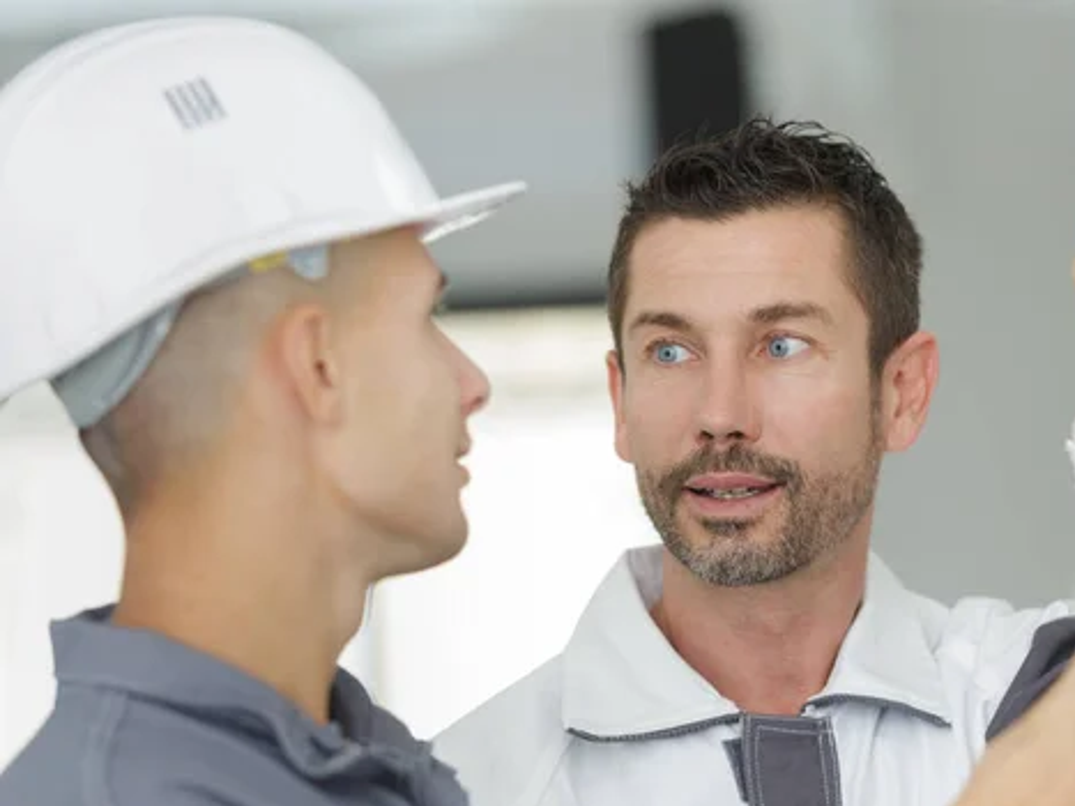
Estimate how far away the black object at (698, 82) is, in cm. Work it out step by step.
Edges: (697, 11), (696, 142)
Physical span: about 11.4 cm
Apparent span = sqrt((697 - 696)^2 + (142 - 11)^2) = 131 px
Focal length: about 3580 px
Distance = focal length * physical span / apparent span = 3580 * 11.4 / 131 = 311.5 cm
